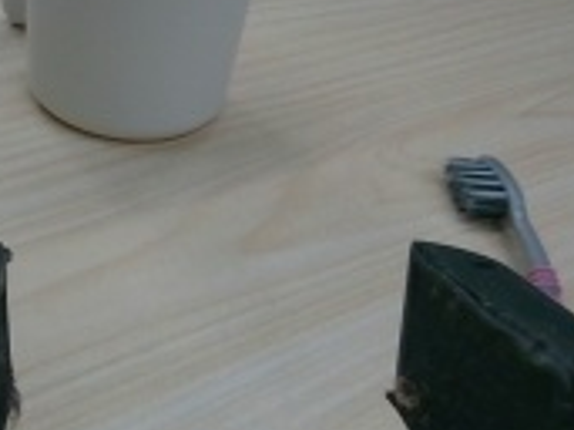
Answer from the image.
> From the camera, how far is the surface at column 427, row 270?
9.8 cm.
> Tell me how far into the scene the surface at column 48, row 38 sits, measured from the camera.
21.7 cm.
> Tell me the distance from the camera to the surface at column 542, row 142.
29.8 cm.
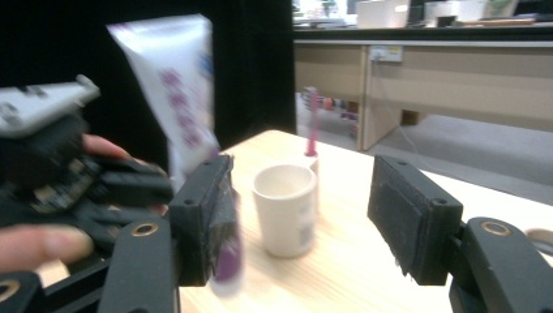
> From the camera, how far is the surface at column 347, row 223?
39.4 cm.
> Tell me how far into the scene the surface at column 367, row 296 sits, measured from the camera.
29.4 cm.
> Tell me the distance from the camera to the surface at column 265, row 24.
132.2 cm.
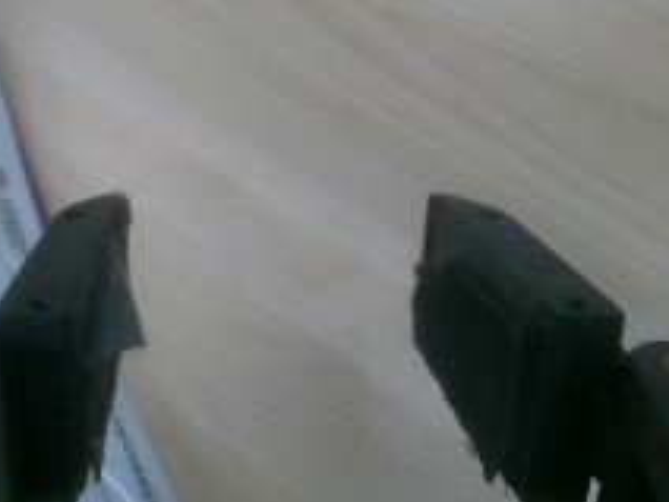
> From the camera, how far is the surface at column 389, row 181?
16.5 cm.
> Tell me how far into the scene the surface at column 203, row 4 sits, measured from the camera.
17.5 cm.
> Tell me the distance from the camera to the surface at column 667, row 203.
17.1 cm.
